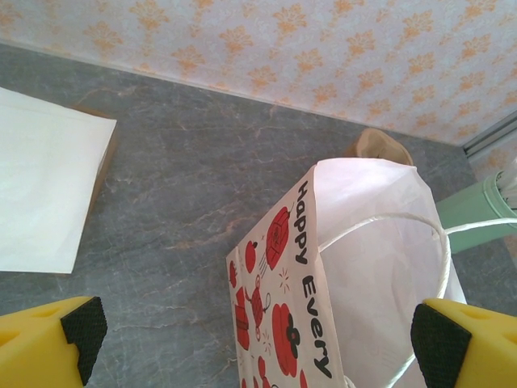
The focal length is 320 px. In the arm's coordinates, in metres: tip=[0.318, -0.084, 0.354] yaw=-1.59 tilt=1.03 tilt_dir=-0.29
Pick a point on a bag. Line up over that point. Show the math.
Bag: at (321, 317)
Spot straight below the gripper: (145, 360)
Offset right in the image ~ 0.083 m
Offset up in the image ~ 0.017 m
Image right, in the arm's axes = (cos(yaw), sin(yaw)) = (cos(-1.59), sin(-1.59)) = (-0.019, -1.000)
Image up, in the arm's axes = (-sin(yaw), cos(yaw)) = (1.000, -0.019)
Move = offset right * image right + offset up * image up = 0.083 * (-0.019, -1.000) + 0.017 * (1.000, -0.019) = (0.015, -0.083) m
Target = tip + move = (0.318, -0.084) + (0.015, -0.083) = (0.333, -0.167) m
Length of the move = sqrt(0.015**2 + (-0.083)**2) = 0.084 m
Already lined up (within 0.02 m)? 0.084 >= 0.02, so no
